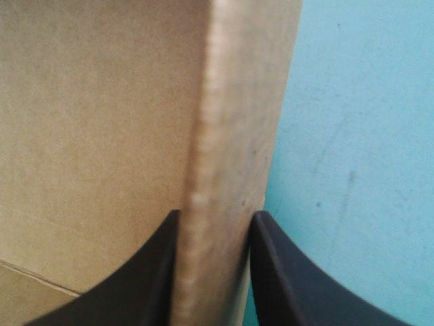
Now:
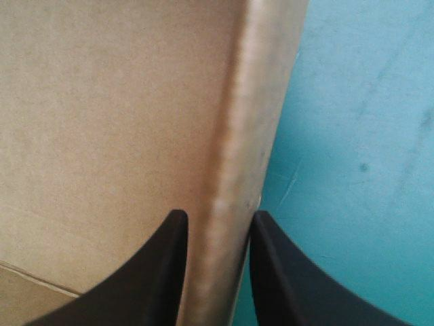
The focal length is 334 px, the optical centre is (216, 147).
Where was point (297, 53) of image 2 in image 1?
[277, 139]
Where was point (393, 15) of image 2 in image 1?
[327, 122]
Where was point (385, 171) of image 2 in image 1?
[331, 207]
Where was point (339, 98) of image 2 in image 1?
[302, 164]
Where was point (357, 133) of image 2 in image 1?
[313, 184]
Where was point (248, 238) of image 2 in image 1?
moved
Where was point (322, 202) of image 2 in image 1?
[295, 227]
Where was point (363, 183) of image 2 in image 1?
[319, 215]
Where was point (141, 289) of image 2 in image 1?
on the gripper
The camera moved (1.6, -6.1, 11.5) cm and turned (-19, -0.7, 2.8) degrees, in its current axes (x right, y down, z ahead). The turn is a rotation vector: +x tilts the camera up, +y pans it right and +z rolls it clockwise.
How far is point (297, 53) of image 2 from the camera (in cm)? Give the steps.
In image 1: (277, 139)
Lens distortion: small
Without the rotation = (277, 139) rotated by (19, 0.7, -2.8) degrees = (282, 19)
Shift in y = 19 - 53 = -34 px
Pixels from centre = 19 - 147 = -128 px
Depth = (focal length × move down - pixels from centre × move ahead) / shift = (334 × (-6.1) - (-128) × 11.5) / (-34) = (-2037.4 - (-1472)) / (-34) = -565.4 / (-34) = 16.6 cm
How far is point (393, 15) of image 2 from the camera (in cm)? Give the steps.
In image 1: (327, 122)
Lens distortion: small
Without the rotation = (327, 122) rotated by (19, 0.7, -2.8) degrees = (337, -3)
Shift in x = 337 - 393 = -56 px
Pixels from centre = 337 - 216 = 121 px
Depth = (focal length × move right - pixels from centre × move ahead) / shift = (334 × 1.6 - 121 × 11.5) / (-56) = (534.4 - 1391.5) / (-56) = -857.1 / (-56) = 15.3 cm
